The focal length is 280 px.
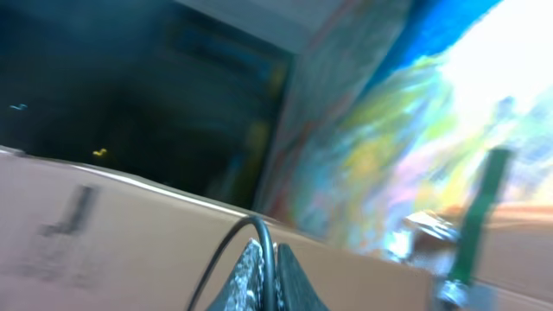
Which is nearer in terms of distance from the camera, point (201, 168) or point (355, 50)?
point (355, 50)

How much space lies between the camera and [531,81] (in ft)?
1.70

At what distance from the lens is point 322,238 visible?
1089mm

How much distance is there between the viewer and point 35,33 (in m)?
1.83

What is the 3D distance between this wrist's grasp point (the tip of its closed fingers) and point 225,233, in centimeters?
34.6

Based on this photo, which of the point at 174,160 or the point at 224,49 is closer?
the point at 174,160

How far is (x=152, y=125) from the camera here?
6.506ft

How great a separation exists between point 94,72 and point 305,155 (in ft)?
5.08

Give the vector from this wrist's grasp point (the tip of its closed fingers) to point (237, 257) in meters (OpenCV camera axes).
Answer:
(-0.055, 0.121, 0.324)

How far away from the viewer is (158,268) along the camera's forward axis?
38.9 centimetres

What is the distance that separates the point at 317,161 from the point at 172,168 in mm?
1123

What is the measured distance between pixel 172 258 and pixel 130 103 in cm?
184.7

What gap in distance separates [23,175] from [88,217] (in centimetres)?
9.7

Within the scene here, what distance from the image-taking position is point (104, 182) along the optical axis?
15.36 inches

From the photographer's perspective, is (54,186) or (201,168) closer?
(54,186)

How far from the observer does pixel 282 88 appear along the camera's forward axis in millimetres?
2318

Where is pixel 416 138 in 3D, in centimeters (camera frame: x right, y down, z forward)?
(39.3, -4.2, 77.2)

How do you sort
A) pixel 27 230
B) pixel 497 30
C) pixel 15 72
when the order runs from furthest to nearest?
pixel 15 72 > pixel 497 30 > pixel 27 230

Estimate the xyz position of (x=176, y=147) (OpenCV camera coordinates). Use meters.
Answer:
(-0.701, -0.048, 2.019)

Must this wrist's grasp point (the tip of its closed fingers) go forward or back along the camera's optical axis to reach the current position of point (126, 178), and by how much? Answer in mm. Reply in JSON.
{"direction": "forward", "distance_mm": 310}

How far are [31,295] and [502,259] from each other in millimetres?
700

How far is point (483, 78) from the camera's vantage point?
2.033 feet

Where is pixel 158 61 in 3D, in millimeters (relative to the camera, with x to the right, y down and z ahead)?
(-840, -672, 2031)

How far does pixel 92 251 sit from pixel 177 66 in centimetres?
192.6

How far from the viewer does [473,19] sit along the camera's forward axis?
69.9 cm

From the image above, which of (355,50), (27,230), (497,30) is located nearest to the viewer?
(27,230)

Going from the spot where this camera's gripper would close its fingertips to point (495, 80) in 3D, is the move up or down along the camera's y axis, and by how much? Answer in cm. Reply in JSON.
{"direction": "up", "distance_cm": 19.1}
